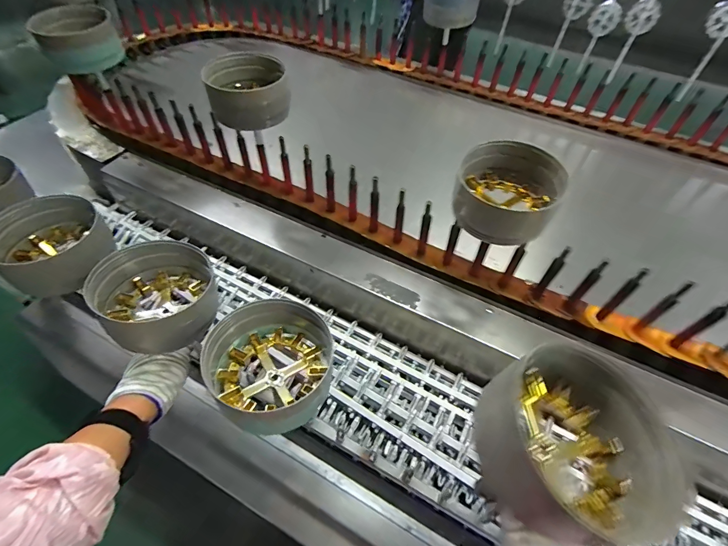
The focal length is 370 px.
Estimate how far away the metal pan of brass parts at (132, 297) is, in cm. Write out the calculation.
Edge pixels: (82, 297), (219, 297)
True span ≈ 17.5 cm
Span in the image = 219 - 82 = 137 px
Distance = focal length × true span / span in the image = 370 × 17.5 / 137 = 47.3 cm
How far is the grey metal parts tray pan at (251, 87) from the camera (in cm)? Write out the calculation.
Edge pixels: (205, 91), (290, 91)
True span ≈ 14.6 cm
Span in the image = 290 - 205 = 85 px
Distance = focal length × true span / span in the image = 370 × 14.6 / 85 = 63.6 cm
